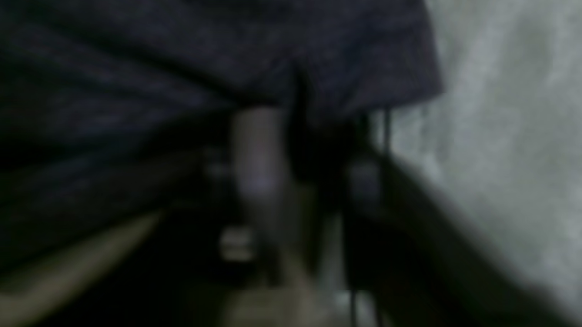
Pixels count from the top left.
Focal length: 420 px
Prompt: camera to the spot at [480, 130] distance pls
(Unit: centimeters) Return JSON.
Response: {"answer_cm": 11.7}

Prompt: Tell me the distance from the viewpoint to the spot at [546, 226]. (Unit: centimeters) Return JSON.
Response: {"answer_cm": 12.0}

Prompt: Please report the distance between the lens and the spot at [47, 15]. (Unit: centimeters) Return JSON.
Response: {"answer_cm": 11.1}

